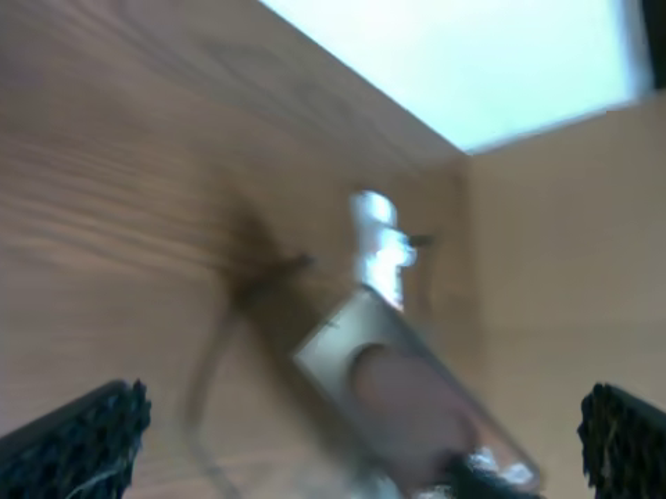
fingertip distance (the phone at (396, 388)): 20.5 cm
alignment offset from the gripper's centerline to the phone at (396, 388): 2.0 cm right, 13.7 cm down
